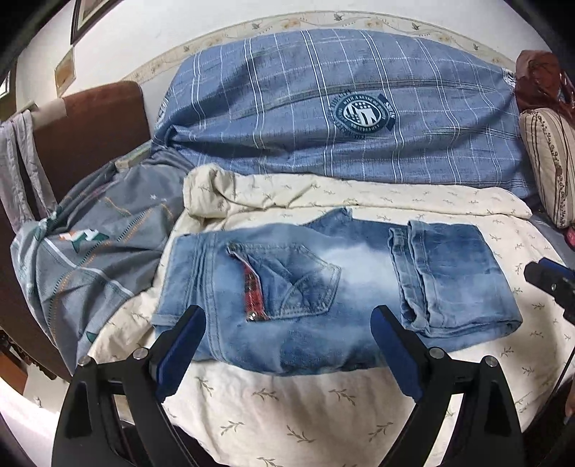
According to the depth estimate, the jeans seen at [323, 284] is 24 centimeters from the camera.
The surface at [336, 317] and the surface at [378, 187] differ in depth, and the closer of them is the surface at [336, 317].
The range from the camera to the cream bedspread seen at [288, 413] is 16 centimeters.
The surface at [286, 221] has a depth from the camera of 39 centimeters.
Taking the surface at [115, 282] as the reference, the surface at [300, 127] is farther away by 18 centimeters.
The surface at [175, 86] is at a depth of 45 centimeters.
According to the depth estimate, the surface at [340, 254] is 28 centimeters from the camera.
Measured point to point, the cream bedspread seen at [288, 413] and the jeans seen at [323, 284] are 14 centimeters apart.
